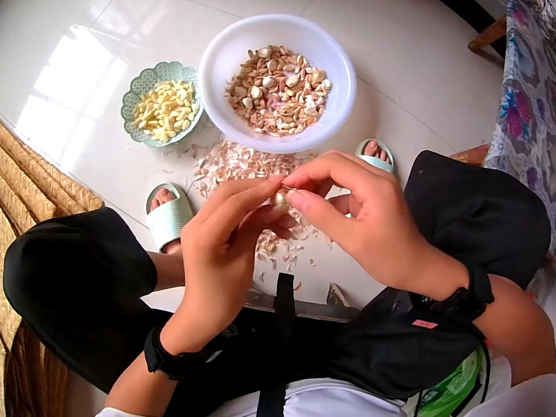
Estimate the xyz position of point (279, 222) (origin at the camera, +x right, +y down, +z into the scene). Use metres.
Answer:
(0.001, 0.011, 0.206)

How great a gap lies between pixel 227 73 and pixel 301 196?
0.526 m

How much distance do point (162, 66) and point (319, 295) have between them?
0.685 m

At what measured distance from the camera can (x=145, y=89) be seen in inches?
21.96

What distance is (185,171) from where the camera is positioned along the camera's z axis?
603 mm

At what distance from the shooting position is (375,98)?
0.622m

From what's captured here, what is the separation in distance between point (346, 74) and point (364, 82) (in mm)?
117

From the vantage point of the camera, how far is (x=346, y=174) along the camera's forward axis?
0.535 ft

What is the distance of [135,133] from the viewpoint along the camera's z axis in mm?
553

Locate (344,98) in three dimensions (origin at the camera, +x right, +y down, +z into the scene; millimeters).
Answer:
(148, -244, 547)

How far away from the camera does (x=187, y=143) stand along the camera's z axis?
59.5cm

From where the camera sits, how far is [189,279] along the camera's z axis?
0.179 metres

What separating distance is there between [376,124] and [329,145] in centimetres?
14.3

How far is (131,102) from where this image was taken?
54.8 centimetres

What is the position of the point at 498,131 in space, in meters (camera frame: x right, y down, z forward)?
(0.307, -0.105, 0.268)

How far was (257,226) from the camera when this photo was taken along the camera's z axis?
194 mm
